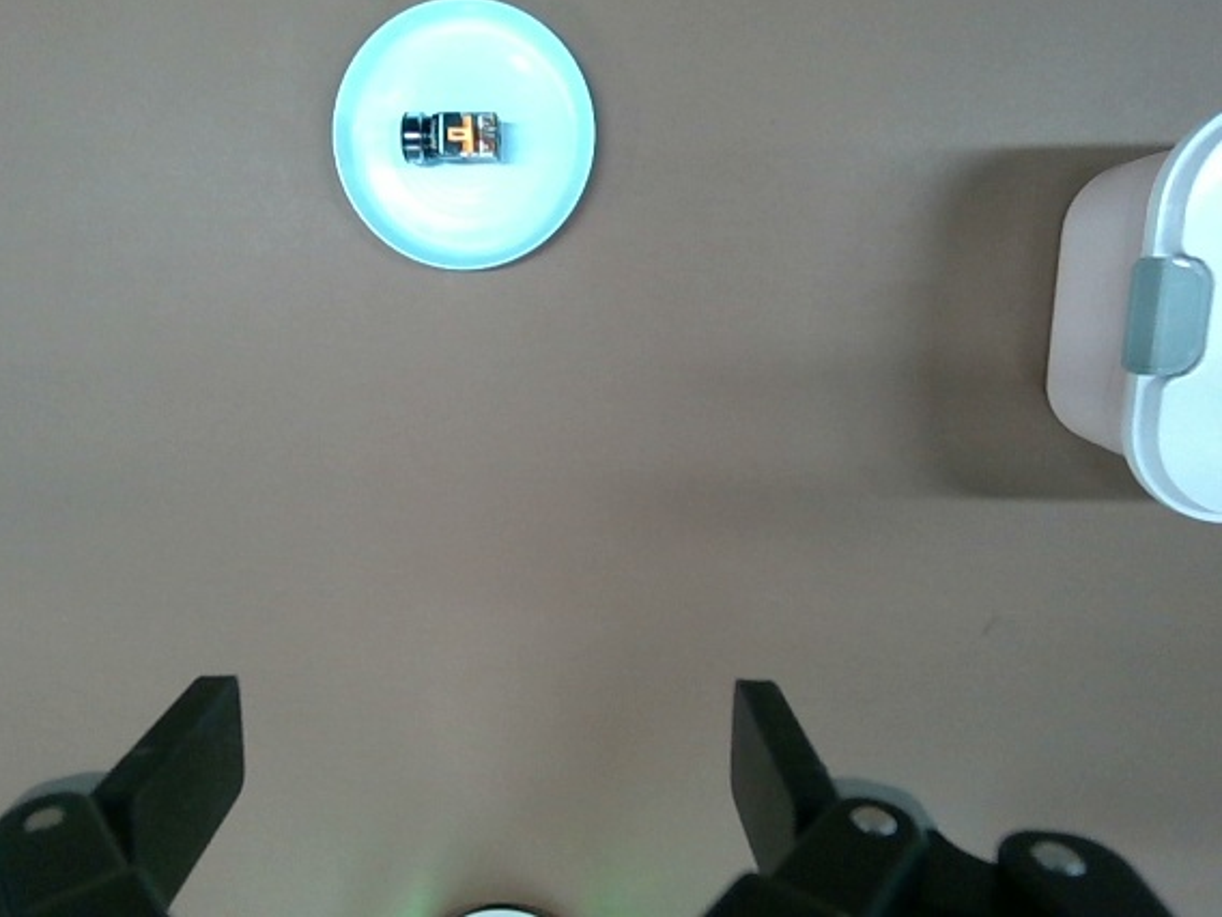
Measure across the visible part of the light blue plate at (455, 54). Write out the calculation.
True span ≈ 18.5 cm
Edges: (334, 134), (594, 134)
Span in the image = 594 − 334 = 260 px
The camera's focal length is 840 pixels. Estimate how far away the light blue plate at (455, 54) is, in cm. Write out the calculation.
Depth = focal length × true span ÷ span in the image = 840 × 18.5 ÷ 260 = 59.8 cm
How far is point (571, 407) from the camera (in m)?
0.634
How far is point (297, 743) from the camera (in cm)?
69.2
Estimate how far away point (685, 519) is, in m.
0.646
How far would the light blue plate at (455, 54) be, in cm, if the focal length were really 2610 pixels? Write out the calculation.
Depth = focal length × true span ÷ span in the image = 2610 × 18.5 ÷ 260 = 185.7 cm
